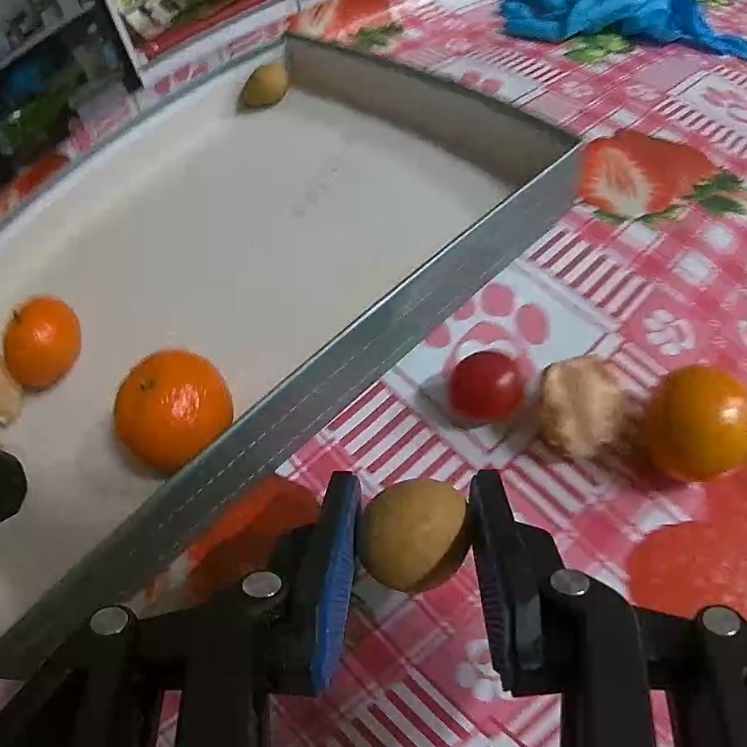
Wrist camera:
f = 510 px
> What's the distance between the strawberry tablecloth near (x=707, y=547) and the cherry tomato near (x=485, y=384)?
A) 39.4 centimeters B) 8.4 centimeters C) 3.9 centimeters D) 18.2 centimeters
B) 8.4 centimeters
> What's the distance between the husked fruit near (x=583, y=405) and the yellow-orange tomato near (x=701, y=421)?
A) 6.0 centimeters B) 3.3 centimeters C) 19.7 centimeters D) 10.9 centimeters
B) 3.3 centimeters
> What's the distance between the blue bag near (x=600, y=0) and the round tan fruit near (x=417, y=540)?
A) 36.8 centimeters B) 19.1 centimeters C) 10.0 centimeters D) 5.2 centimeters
A) 36.8 centimeters
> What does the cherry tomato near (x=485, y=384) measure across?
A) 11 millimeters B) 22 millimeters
B) 22 millimeters
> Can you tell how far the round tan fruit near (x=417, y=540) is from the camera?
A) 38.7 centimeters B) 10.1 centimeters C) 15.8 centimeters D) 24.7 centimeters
B) 10.1 centimeters
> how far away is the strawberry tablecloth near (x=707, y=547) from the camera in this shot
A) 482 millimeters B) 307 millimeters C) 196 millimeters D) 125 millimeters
D) 125 millimeters
